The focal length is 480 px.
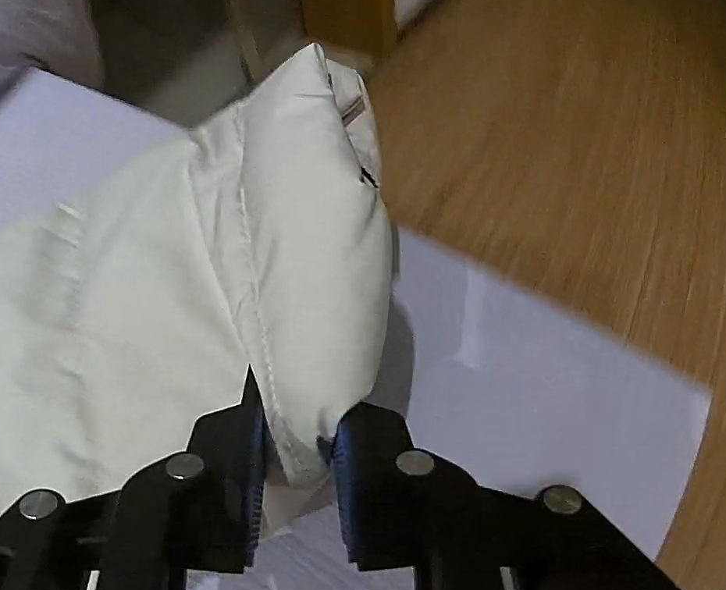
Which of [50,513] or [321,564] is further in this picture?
[321,564]

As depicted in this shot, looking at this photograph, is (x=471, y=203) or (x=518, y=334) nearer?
(x=518, y=334)

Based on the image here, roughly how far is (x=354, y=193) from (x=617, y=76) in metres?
1.584

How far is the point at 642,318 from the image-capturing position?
0.941 m

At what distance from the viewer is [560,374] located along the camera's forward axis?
6.59 inches

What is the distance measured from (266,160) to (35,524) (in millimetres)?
108

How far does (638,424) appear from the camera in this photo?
15.7 cm

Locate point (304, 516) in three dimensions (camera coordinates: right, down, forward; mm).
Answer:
(-19, 79, 156)

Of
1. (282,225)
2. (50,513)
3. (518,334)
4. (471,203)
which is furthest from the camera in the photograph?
(471,203)

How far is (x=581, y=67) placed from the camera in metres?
1.290

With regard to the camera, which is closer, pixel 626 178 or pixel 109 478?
pixel 109 478

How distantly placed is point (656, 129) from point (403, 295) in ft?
4.649

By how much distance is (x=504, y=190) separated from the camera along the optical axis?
108.1 cm

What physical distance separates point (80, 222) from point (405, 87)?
1.203 m

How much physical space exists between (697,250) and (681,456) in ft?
3.761

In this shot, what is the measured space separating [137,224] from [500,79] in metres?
1.317

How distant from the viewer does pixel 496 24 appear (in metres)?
1.384

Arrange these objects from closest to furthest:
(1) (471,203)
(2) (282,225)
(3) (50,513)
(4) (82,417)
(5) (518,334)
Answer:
(3) (50,513) < (2) (282,225) < (4) (82,417) < (5) (518,334) < (1) (471,203)

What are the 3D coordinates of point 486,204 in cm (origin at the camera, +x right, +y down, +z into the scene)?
(28.9, -20.4, 106.6)

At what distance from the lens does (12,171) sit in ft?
0.751

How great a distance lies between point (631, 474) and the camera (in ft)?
0.491

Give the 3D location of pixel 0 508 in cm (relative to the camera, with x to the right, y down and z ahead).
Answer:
(-12.6, 8.2, 12.3)

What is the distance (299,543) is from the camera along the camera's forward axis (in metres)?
0.152
